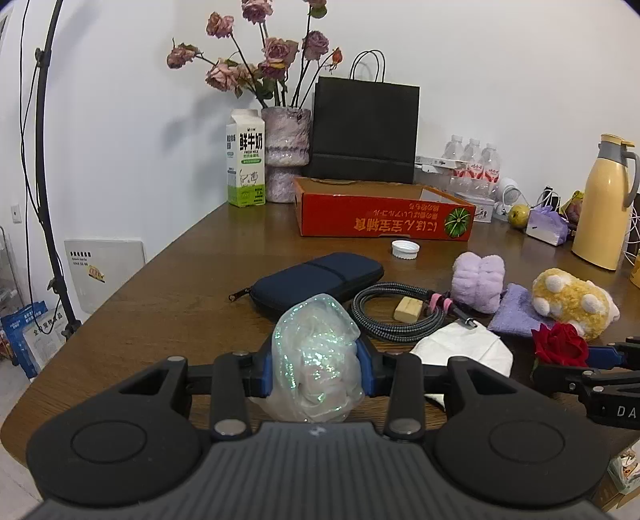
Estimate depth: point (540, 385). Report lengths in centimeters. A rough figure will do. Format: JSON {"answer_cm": 16}
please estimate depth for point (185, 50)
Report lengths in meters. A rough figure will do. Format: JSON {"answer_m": 0.50}
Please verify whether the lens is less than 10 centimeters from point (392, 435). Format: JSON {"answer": true}
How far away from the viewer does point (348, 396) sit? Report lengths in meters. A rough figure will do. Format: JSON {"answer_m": 0.12}
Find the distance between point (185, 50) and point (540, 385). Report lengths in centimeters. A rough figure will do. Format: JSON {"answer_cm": 82}
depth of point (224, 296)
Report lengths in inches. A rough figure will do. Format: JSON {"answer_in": 12}
